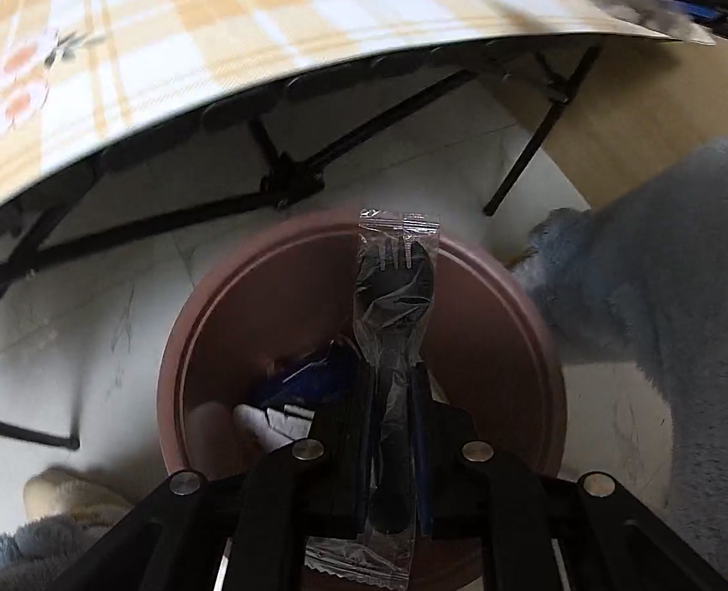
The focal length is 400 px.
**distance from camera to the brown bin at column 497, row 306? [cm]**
28.2 cm.

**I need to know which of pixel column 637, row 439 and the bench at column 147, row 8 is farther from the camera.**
I think pixel column 637, row 439.

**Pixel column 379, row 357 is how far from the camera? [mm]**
Approximately 121 mm.

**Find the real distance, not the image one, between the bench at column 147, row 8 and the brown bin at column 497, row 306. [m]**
approx 0.280 m

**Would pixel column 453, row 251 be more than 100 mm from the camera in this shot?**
Yes.

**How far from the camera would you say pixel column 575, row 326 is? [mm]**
The camera is 342 mm from pixel column 575, row 326.

